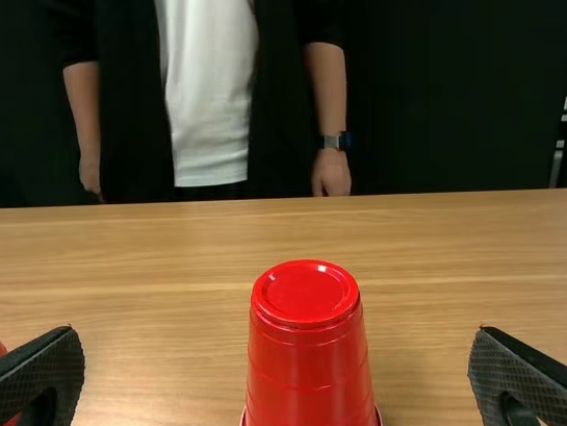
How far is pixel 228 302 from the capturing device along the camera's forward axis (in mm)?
412

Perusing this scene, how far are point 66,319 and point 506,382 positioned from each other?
42.0 cm

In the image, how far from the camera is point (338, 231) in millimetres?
534

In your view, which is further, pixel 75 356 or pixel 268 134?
pixel 268 134

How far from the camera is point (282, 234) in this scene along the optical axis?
536 mm

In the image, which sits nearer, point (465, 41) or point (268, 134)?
point (268, 134)

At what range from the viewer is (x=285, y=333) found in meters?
0.215

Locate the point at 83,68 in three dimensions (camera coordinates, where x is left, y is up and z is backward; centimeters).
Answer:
(34.1, 24.7, -67.0)

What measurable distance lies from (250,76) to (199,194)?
0.220 meters

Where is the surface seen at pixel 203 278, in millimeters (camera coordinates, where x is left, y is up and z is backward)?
(90, -73, -453)

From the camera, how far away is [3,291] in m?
0.450

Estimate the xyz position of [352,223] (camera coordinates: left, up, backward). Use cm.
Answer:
(-9.3, -1.4, -55.4)

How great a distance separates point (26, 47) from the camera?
0.689 m

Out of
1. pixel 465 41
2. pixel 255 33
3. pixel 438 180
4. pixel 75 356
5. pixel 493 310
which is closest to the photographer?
pixel 75 356

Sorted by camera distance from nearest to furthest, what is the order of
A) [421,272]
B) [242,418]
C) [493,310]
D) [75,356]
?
[75,356]
[242,418]
[493,310]
[421,272]

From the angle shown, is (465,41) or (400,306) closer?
(400,306)

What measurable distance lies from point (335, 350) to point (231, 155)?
1.660 ft

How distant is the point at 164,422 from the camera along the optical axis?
29.1 cm

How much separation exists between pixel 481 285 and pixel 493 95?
18.20 inches

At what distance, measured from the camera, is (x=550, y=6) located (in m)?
0.671

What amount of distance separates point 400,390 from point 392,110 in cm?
55.7

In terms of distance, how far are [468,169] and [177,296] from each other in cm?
61.4

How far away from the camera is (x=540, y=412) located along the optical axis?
7.1 centimetres
